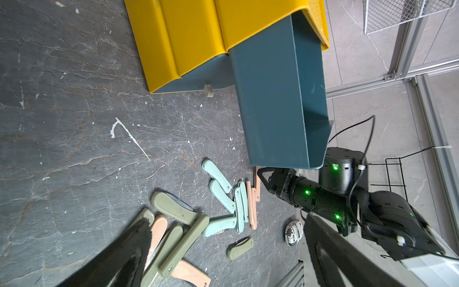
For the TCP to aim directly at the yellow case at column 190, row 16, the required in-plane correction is 3.9 centimetres to the left and 11.7 centimetres up.
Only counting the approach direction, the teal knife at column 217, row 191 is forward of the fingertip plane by 18.2 centimetres.
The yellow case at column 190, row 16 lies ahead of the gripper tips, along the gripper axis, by 13.6 centimetres.
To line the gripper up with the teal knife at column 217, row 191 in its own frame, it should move 2.3 centimetres to the left and 15.2 centimetres down.
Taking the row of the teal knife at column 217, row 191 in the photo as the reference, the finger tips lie below it.
